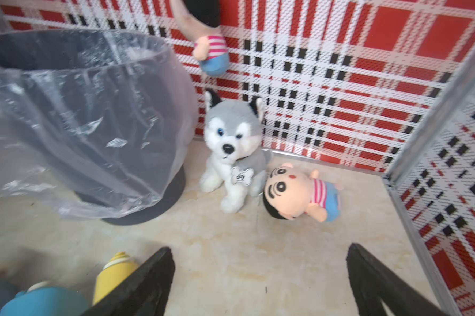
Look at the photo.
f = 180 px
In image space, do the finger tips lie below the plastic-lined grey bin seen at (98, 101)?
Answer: yes
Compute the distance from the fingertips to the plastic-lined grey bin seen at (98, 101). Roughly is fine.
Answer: 227 millimetres
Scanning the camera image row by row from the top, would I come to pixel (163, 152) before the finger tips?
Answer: yes
